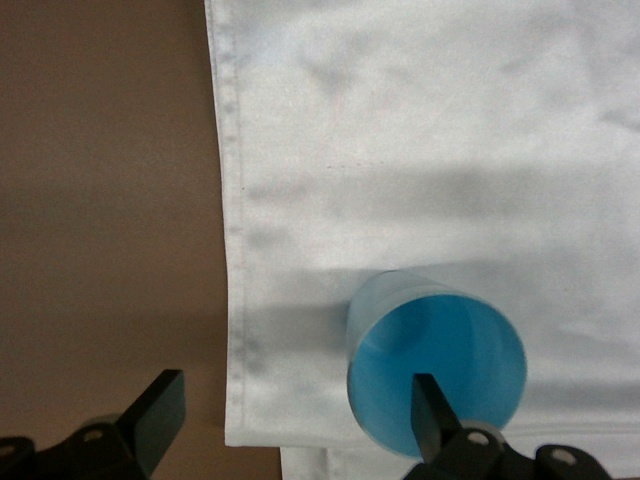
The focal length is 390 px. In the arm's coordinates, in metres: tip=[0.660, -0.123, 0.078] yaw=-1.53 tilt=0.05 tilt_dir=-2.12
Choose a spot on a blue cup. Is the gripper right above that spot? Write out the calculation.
Blue cup: pixel (412, 325)
Where the gripper would land: (301, 331)
Offset right in the image ≈ 0.069 m
Offset up in the image ≈ 0.001 m
Image right, in the arm's axes = (cos(yaw), sin(yaw)) = (cos(-1.53), sin(-1.53)) = (0.041, -0.999)
Image up, in the arm's axes = (-sin(yaw), cos(yaw)) = (0.999, 0.041)
Move = offset right * image right + offset up * image up = 0.069 * (0.041, -0.999) + 0.001 * (0.999, 0.041) = (0.004, -0.069) m
Target = tip + move = (0.660, -0.123) + (0.004, -0.069) = (0.664, -0.192) m
Length of the move = sqrt(0.004^2 + (-0.069)^2) = 0.069 m
Lined up (within 0.02 m)? 0.069 >= 0.02, so no
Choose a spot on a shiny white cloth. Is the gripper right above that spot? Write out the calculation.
Shiny white cloth: pixel (454, 140)
Where the gripper would land: (301, 331)
Offset right in the image ≈ 0.094 m
Offset up in the image ≈ 0.113 m
Image right, in the arm's axes = (cos(yaw), sin(yaw)) = (cos(-1.53), sin(-1.53)) = (0.041, -0.999)
Image up, in the arm's axes = (-sin(yaw), cos(yaw)) = (0.999, 0.041)
Move = offset right * image right + offset up * image up = 0.094 * (0.041, -0.999) + 0.113 * (0.999, 0.041) = (0.117, -0.089) m
Target = tip + move = (0.660, -0.123) + (0.117, -0.089) = (0.777, -0.212) m
Length of the move = sqrt(0.117^2 + (-0.089)^2) = 0.147 m
Lined up (within 0.02 m)? 0.147 >= 0.02, so no
